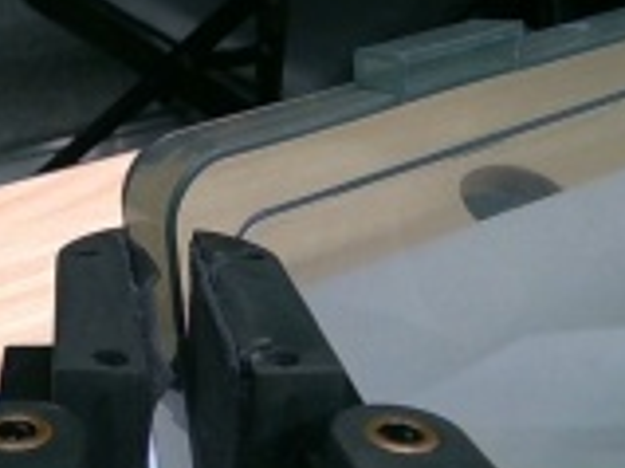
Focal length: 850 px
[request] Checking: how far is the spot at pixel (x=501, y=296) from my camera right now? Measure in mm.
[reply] 161 millimeters
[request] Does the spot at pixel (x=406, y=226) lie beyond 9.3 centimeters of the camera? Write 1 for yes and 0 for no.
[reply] 1
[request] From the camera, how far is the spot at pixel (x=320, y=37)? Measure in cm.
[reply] 82.7 centimeters
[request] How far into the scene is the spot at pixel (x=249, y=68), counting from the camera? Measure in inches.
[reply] 28.6 inches
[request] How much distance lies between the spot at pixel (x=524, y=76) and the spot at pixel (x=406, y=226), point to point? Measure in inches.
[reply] 1.1 inches
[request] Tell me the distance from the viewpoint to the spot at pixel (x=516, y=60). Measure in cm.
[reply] 13.9 centimeters
